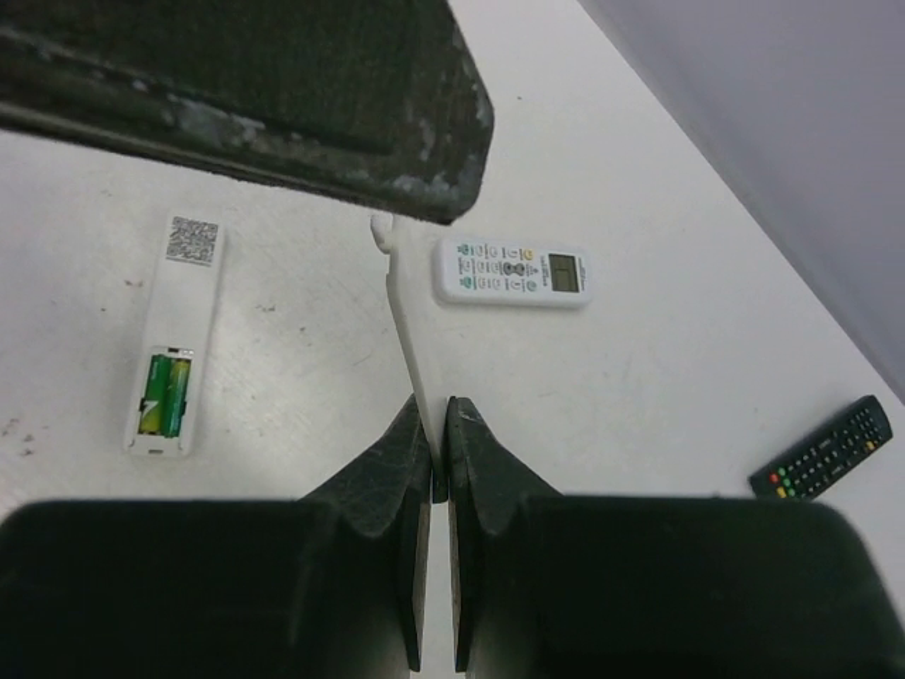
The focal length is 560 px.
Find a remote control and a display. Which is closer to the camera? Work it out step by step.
Remote control: at (806, 470), depth ≈ 49.8 cm
Display: at (563, 275), depth ≈ 43.7 cm
Comparison: 43.7 < 49.8
Answer: display
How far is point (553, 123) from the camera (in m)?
0.496
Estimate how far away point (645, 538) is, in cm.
3.2
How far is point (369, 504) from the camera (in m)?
0.077
